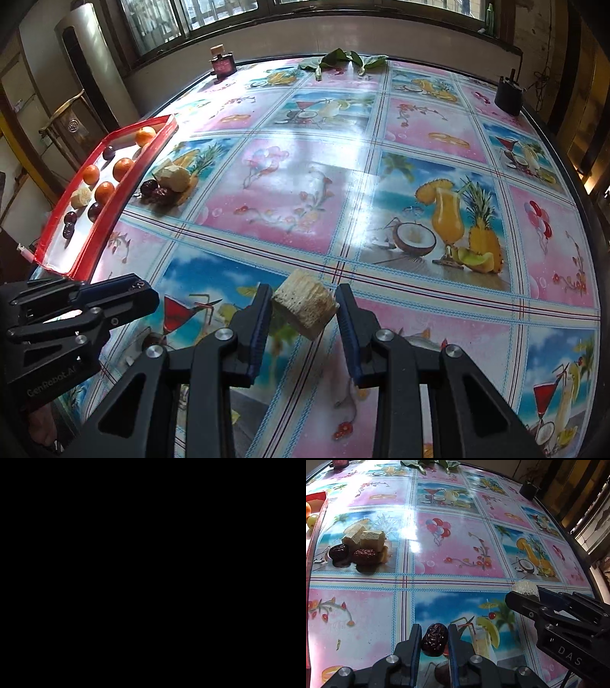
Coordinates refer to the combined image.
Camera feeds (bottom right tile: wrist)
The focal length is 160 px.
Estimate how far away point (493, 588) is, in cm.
19.6
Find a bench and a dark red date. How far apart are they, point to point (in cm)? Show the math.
Bench: pixel (449, 546), depth: about 21.8 cm
Dark red date: pixel (434, 639), depth: about 11.2 cm
Difference across the image: about 9.6 cm
Depth difference = 21.8 - 11.2 = 10.6 cm
Distance = sqrt(difference across the image^2 + depth difference^2) = sqrt(9.6^2 + 10.6^2) = 14.3 cm
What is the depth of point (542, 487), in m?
1.00
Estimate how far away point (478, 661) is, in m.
0.08
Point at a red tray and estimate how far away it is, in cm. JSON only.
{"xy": [306, 573], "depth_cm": 13.8}
